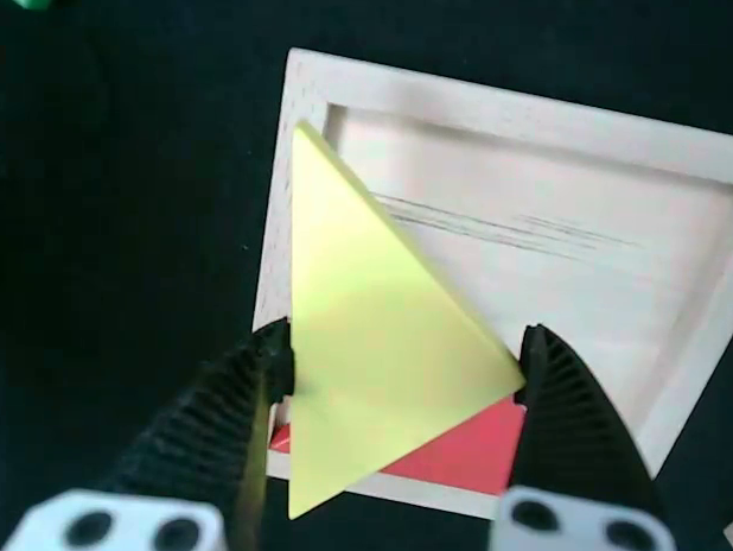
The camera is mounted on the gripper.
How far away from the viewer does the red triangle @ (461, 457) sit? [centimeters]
Around 16.3cm.
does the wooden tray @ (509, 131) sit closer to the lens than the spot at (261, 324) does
Yep.
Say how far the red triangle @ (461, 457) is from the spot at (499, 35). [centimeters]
Around 11.6cm.
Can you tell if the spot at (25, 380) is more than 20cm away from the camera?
Nope.
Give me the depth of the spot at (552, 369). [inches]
Looks like 4.2in.
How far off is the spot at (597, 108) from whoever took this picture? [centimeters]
Its depth is about 12.3cm.
